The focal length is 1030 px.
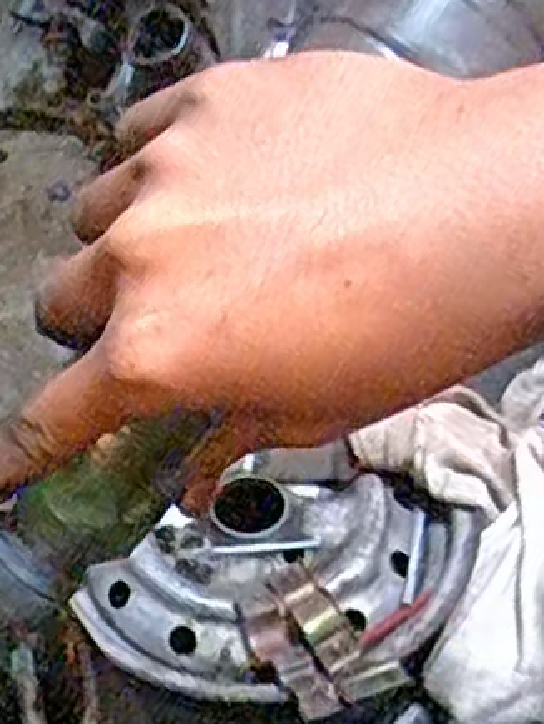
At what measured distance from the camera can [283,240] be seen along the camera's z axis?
22.7cm

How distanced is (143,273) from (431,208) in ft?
0.21

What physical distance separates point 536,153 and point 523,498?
2.185ft

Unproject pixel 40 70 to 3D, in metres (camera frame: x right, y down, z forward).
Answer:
(-0.336, -0.424, 1.452)

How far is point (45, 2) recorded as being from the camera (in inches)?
51.27

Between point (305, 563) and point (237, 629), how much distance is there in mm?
77

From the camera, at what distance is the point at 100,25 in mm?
1266

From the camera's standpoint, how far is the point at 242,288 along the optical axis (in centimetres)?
22.7

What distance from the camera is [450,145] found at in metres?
0.23

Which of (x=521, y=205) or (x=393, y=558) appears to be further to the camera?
(x=393, y=558)

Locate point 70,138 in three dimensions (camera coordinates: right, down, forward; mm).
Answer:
(-291, -323, 1451)

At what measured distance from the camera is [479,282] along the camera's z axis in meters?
0.23

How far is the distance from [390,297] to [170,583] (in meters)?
0.60

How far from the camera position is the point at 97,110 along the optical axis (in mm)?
1383

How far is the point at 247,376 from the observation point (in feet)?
0.76

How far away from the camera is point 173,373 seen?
229mm

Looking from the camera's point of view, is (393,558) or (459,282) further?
(393,558)

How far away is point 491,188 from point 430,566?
0.65 m

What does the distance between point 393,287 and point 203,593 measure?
0.60 metres

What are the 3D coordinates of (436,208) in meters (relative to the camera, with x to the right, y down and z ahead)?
(0.035, -0.033, 0.225)
